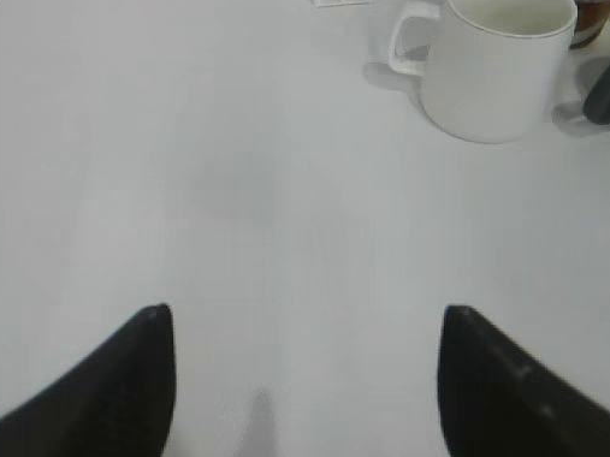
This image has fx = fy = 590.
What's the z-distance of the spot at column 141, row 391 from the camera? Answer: 10.0 cm
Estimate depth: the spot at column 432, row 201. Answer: 37.9 cm
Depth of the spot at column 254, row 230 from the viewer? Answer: 36.2 cm
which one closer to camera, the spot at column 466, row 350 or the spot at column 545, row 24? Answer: The spot at column 466, row 350
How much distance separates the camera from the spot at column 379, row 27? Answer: 50.3 cm
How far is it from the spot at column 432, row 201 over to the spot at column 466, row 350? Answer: 28.4 cm
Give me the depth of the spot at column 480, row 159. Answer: 40.4 cm
